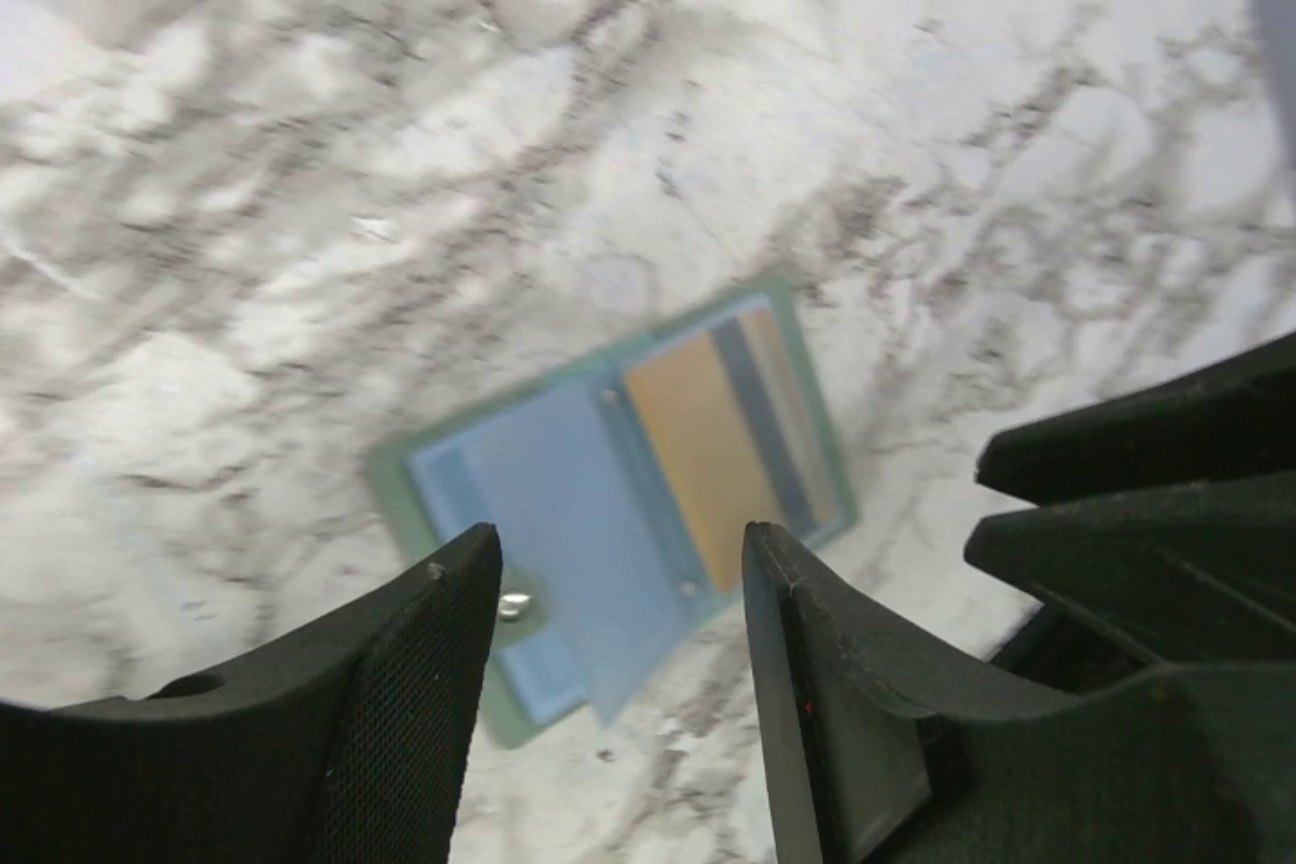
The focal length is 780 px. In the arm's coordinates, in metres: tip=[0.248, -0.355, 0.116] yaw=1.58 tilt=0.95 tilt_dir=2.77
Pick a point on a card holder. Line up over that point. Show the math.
Card holder: at (555, 495)
Where the gripper would land: (477, 498)
Offset right in the picture ≈ 0.025 m
Offset up in the picture ≈ 0.000 m
Picture right, in the arm's axes = (cos(yaw), sin(yaw)) = (cos(1.58), sin(1.58)) = (-0.009, 1.000)
Picture up, in the arm's axes = (-sin(yaw), cos(yaw)) = (-1.000, -0.009)
Move = offset right × picture right + offset up × picture up = 0.025 × (-0.009, 1.000) + 0.000 × (-1.000, -0.009) = (0.000, 0.025) m
New position = tip + move = (0.248, -0.355) + (0.000, 0.025) = (0.248, -0.330) m
Length of the move = √(0.000² + 0.025²) = 0.025 m
Lined up before moving (within 0.02 m)? 0.025 ≥ 0.02, so no
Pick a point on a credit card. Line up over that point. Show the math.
Credit card: at (702, 450)
Where the gripper would land: (477, 498)
Offset right in the picture ≈ 0.079 m
Offset up in the picture ≈ 0.013 m
Picture right, in the arm's axes = (cos(yaw), sin(yaw)) = (cos(1.58), sin(1.58)) = (-0.009, 1.000)
Picture up, in the arm's axes = (-sin(yaw), cos(yaw)) = (-1.000, -0.009)
Move = offset right × picture right + offset up × picture up = 0.079 × (-0.009, 1.000) + 0.013 × (-1.000, -0.009) = (-0.014, 0.079) m
New position = tip + move = (0.248, -0.355) + (-0.014, 0.079) = (0.234, -0.276) m
Length of the move = √((-0.014)² + 0.079²) = 0.080 m
Lined up before moving (within 0.02 m)? 0.080 ≥ 0.02, so no
